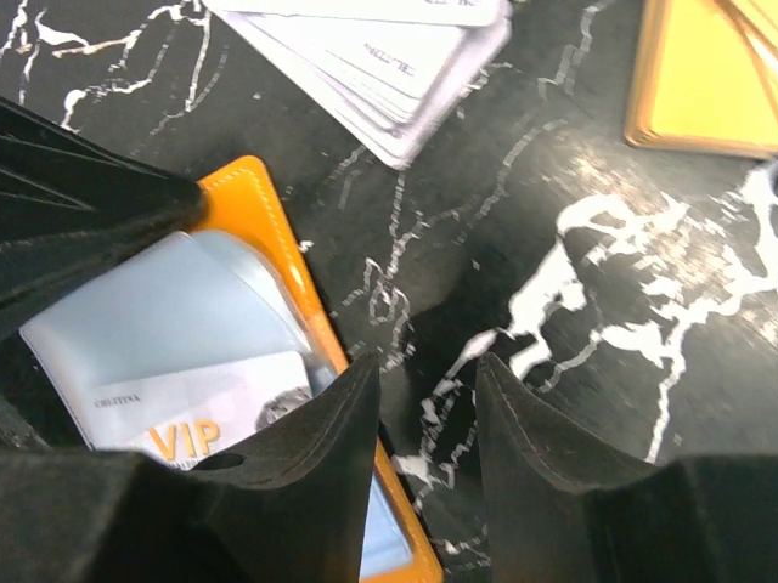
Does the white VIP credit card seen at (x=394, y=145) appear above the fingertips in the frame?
yes
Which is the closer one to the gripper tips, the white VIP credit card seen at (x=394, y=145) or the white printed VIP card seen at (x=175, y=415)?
the white VIP credit card
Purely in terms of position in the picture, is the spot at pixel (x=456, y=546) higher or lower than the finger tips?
lower
